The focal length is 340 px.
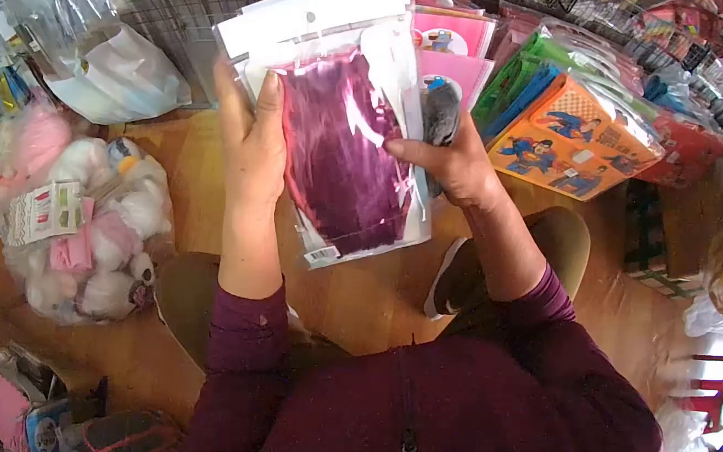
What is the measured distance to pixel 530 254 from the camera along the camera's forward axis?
32.4cm

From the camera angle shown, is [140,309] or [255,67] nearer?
[255,67]

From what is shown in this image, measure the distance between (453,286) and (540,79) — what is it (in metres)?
0.453

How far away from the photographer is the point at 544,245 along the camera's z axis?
0.503 m

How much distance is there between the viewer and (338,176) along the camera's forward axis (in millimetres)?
290

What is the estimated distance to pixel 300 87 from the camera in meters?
0.242

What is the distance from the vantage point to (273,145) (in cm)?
24.5

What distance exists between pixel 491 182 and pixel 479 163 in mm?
23

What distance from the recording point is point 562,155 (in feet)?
1.825

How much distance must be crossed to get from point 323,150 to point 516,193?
853 millimetres

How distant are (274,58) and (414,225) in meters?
0.215

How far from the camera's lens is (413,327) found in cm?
81.3

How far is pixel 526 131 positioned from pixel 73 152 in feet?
3.402

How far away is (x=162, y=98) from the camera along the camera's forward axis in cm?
66.1

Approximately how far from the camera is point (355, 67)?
0.794ft

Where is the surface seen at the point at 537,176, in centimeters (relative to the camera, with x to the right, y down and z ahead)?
(36.8, -9.7, 62.2)

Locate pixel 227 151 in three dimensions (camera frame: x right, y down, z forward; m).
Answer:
(-0.103, -0.058, 0.244)

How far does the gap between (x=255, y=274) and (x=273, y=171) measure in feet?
0.324

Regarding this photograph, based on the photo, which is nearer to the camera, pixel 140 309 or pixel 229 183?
pixel 229 183

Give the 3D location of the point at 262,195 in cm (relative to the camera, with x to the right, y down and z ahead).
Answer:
(-8.0, -2.5, 26.5)
